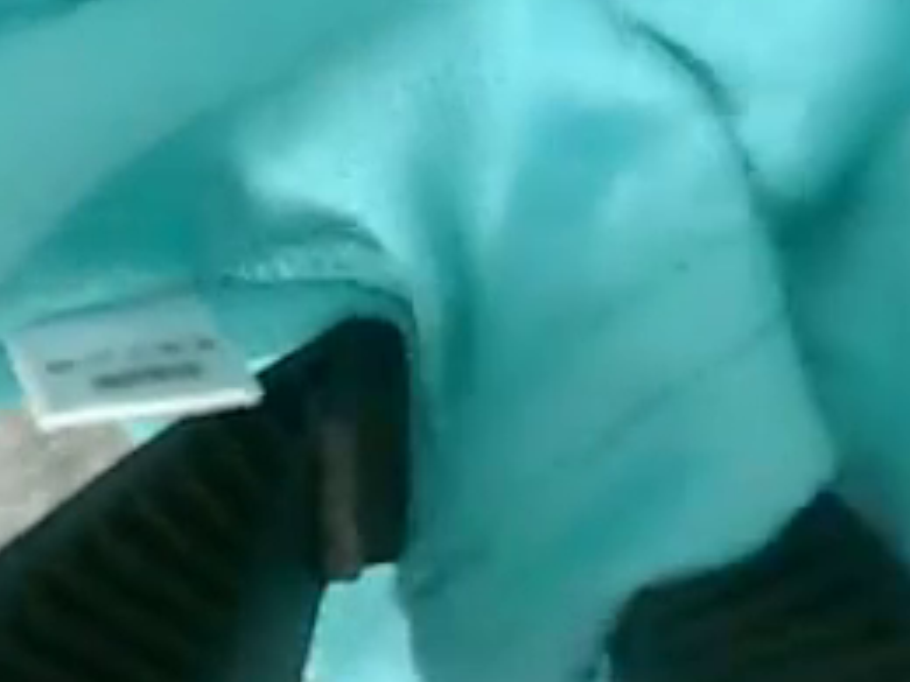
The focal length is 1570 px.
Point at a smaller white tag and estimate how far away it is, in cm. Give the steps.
Pixel: (134, 368)
Edges: (18, 384), (235, 348)
Apparent size = √((235 - 18)² + (384 - 348)²) = 220 px
True size ≈ 1.5 cm
Distance from the camera = focal length × true size / apparent size = 1570 × 1.5 / 220 = 10.7 cm
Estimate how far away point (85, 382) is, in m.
0.107
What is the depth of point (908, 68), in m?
0.101
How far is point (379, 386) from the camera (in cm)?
11.4
